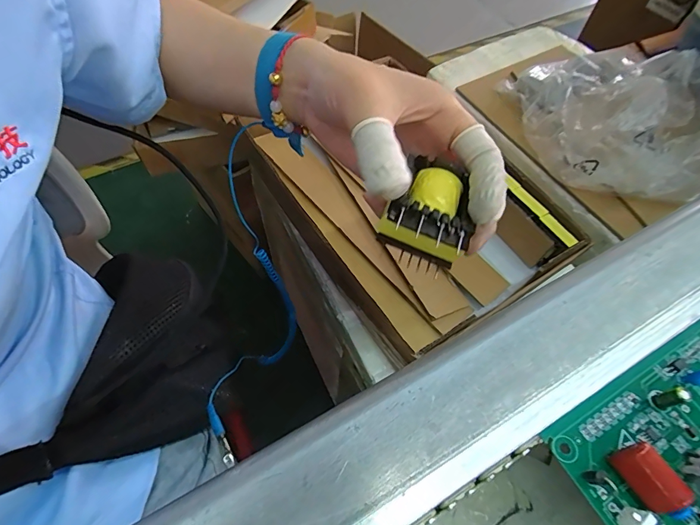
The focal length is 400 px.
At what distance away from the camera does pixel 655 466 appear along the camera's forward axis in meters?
0.150

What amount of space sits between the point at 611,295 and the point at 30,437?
341mm

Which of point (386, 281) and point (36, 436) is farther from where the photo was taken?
point (386, 281)

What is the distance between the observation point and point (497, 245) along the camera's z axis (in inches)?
18.42

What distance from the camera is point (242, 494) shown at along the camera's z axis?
14.0cm

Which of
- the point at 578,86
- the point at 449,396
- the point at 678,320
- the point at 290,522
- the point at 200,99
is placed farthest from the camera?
the point at 578,86

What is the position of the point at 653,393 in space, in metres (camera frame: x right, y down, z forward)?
(0.134, 0.058, 0.177)

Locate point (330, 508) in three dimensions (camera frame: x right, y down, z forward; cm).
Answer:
(-0.7, 8.6, 14.0)

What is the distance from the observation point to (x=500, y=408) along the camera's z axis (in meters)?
0.159

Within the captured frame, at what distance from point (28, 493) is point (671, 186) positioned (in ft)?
2.230

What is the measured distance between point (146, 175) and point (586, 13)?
6.467ft

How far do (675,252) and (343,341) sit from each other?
1.075 feet

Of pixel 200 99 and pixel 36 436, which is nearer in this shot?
pixel 36 436

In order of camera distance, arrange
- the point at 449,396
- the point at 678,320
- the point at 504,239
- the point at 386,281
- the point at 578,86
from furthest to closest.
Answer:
1. the point at 578,86
2. the point at 504,239
3. the point at 386,281
4. the point at 678,320
5. the point at 449,396

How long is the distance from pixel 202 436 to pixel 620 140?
0.571 m

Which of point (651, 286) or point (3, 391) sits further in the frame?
point (3, 391)

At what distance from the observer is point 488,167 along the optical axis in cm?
19.1

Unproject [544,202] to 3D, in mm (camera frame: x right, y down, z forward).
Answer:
(217, -67, 447)

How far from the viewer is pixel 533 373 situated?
16.6 centimetres

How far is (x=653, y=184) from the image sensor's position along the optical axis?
49.0 centimetres

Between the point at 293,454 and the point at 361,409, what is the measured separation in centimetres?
3.0

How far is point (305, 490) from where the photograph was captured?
0.465 feet

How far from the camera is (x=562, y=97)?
58.2cm
